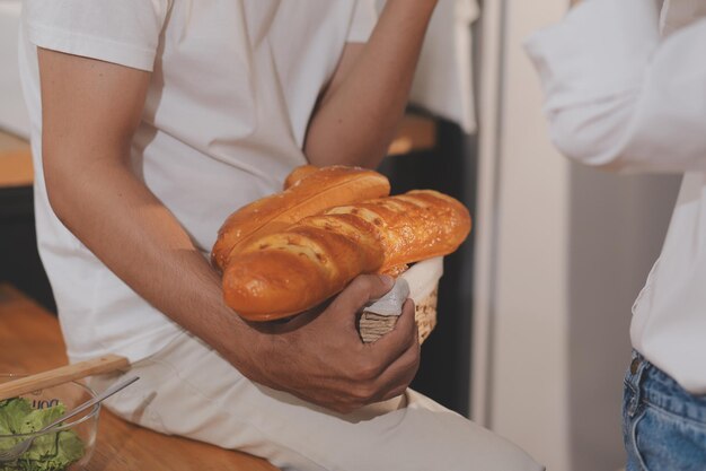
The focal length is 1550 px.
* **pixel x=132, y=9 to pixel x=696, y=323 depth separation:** 26 cm.
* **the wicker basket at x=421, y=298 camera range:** 136 cm.
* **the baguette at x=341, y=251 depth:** 128 cm.
